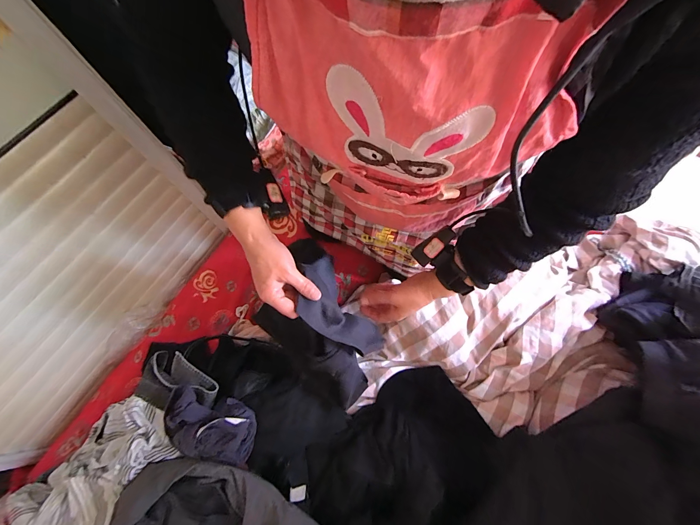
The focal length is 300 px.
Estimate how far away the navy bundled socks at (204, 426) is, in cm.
59.6
